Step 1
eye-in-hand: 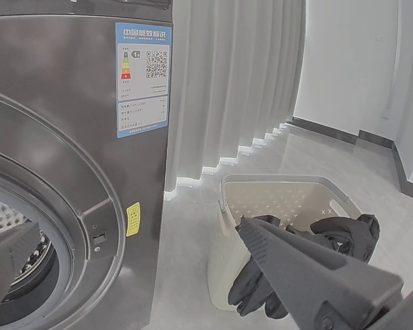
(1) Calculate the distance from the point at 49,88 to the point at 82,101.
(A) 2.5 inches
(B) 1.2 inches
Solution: B
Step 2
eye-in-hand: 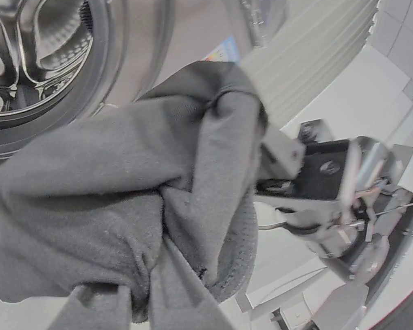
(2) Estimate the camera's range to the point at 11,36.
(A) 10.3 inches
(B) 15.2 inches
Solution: A
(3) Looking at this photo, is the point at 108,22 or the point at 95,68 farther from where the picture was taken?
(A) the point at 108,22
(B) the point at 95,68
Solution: B
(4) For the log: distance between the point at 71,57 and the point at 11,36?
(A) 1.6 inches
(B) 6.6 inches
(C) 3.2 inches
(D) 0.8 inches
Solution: B
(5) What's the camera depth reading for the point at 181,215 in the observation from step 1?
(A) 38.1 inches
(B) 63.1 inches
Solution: A
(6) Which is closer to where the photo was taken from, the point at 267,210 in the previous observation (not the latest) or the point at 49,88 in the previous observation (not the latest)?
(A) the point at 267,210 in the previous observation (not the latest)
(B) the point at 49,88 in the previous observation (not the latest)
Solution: B
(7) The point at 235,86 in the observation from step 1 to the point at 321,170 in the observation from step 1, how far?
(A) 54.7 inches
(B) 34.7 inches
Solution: B
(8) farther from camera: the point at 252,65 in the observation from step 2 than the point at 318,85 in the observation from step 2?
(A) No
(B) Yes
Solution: A
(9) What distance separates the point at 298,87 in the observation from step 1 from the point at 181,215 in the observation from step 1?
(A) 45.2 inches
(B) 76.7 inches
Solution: B
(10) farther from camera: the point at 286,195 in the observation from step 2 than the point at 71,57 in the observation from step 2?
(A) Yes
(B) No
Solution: B
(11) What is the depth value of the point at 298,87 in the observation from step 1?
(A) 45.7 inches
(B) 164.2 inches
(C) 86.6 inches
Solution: C
